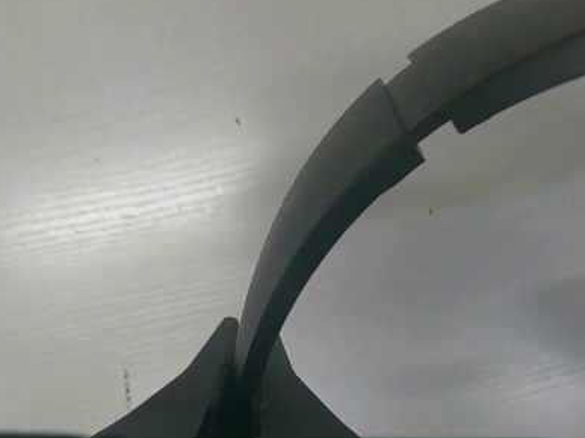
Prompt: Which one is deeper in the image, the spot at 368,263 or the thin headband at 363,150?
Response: The spot at 368,263

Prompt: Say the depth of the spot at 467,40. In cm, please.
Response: Roughly 8.3 centimeters

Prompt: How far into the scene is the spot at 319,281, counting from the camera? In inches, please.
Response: Roughly 12.8 inches

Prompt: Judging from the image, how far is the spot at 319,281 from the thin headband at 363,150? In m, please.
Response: Roughly 0.243 meters

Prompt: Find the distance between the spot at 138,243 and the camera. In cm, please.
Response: Roughly 31.9 centimeters

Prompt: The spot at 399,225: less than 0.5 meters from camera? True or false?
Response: True

